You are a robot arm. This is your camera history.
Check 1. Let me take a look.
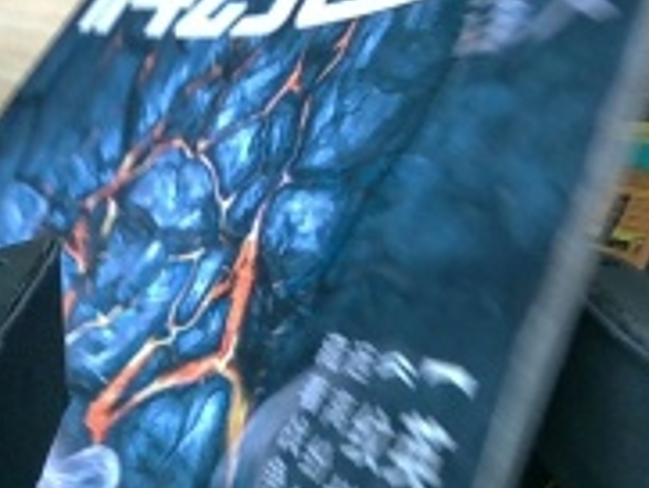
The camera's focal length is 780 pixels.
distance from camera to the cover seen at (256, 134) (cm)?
15.0

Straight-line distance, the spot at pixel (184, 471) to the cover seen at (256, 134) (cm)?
6.5

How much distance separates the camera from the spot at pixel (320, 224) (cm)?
12.7

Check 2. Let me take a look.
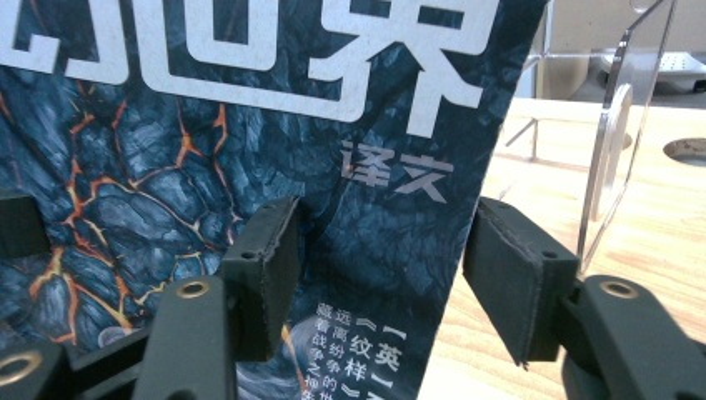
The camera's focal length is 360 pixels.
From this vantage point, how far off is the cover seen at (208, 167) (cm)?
10.6

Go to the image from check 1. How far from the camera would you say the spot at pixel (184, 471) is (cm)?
12.0

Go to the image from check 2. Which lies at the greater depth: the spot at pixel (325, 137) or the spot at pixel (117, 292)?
spot at pixel (117, 292)

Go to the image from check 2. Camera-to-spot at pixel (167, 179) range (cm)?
10.9

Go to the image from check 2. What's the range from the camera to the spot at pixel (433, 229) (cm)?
9.8

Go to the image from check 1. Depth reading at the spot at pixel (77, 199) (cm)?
16.8

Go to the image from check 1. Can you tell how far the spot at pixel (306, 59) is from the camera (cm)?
15.2

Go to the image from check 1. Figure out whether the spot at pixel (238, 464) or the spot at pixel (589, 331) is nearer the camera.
spot at pixel (589, 331)

